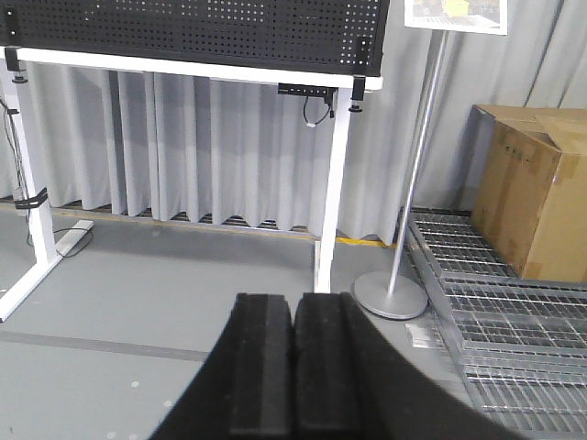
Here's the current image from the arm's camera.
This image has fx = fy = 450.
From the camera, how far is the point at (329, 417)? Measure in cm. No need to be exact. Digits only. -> 8
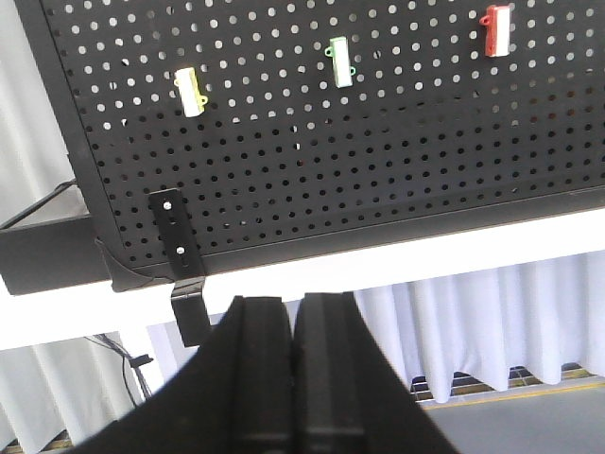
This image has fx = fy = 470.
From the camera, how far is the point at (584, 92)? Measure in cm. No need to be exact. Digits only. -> 41
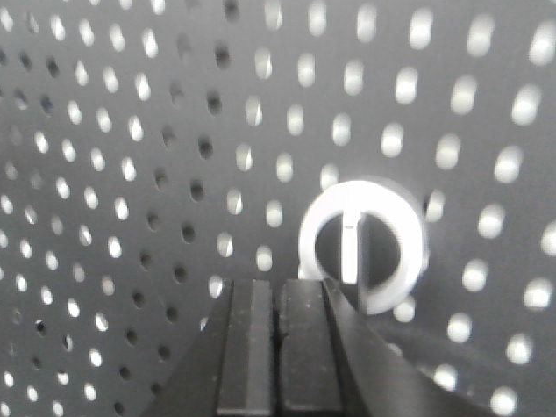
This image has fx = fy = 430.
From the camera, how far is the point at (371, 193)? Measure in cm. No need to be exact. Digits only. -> 13
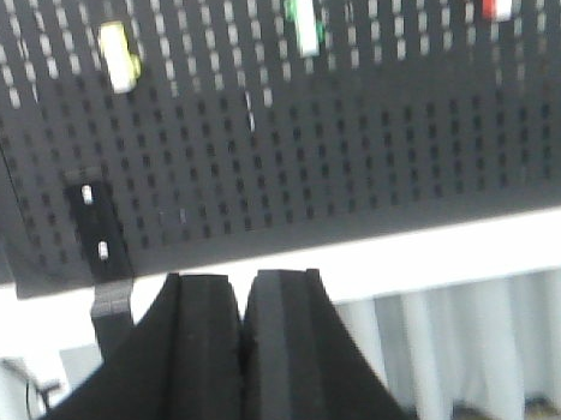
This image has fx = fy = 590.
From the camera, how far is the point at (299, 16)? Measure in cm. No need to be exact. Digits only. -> 38
